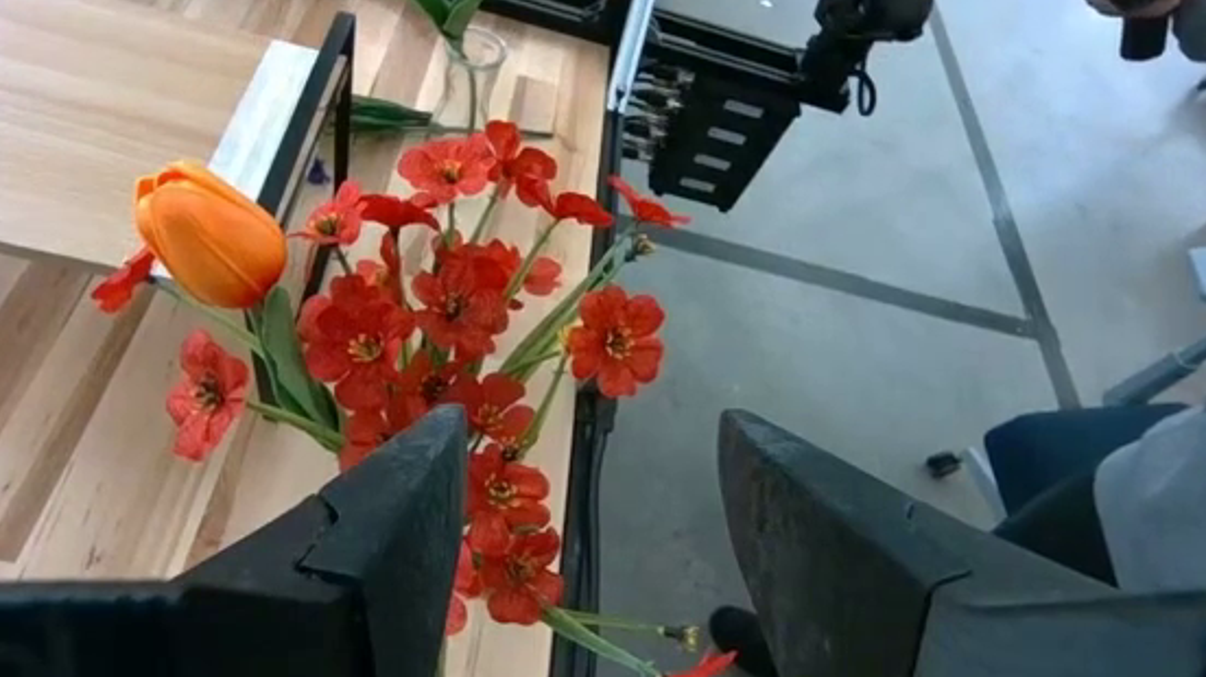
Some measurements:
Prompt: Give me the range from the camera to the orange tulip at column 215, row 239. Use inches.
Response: 7.6

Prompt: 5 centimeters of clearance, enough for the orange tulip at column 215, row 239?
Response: Yes.

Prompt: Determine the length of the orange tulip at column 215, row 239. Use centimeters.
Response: 4.4

